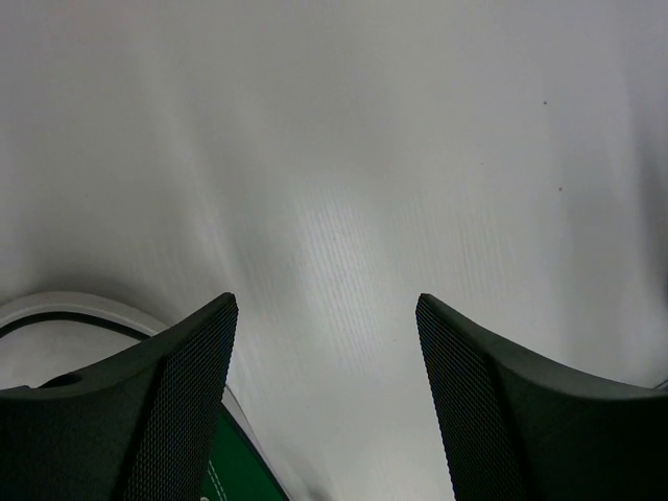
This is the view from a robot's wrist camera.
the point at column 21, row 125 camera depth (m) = 0.20
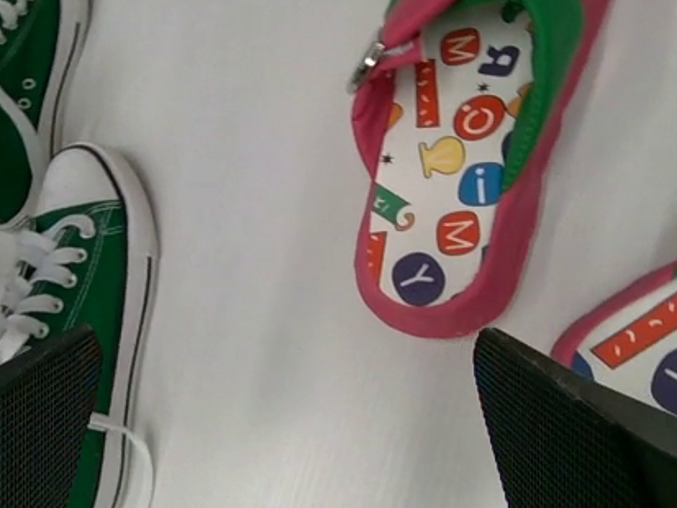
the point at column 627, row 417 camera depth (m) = 0.10
